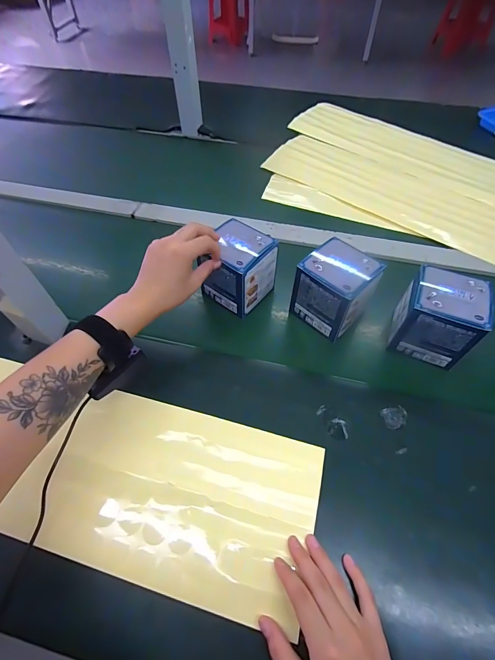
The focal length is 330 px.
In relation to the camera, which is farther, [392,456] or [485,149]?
[485,149]

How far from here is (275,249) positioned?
1.446 feet

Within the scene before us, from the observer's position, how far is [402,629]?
27.3cm

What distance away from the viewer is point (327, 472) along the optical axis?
1.157ft

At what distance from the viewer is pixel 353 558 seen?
307mm

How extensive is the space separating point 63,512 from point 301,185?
64.0 cm

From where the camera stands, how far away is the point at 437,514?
1.090ft

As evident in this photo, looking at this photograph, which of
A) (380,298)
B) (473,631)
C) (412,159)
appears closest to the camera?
(473,631)

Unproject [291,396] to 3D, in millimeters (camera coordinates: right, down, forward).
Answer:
(73, 111, 545)

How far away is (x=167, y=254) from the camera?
13.83 inches

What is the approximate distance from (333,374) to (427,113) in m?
0.75

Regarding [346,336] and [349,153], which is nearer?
[346,336]

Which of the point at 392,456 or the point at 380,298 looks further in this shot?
the point at 380,298

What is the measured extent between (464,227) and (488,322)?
0.32 m

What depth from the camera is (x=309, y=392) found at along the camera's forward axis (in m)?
0.54

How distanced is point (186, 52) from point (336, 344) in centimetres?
64.4

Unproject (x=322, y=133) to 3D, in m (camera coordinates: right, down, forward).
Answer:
(0.177, -0.466, 0.776)

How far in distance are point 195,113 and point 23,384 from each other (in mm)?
725

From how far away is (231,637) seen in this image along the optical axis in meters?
0.39

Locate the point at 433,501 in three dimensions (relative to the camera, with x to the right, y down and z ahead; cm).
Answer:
(19.3, 17.8, 33.9)

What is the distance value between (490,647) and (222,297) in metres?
0.44

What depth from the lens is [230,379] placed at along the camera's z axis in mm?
538

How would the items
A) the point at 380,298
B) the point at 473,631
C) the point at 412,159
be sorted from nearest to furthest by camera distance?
the point at 473,631, the point at 380,298, the point at 412,159
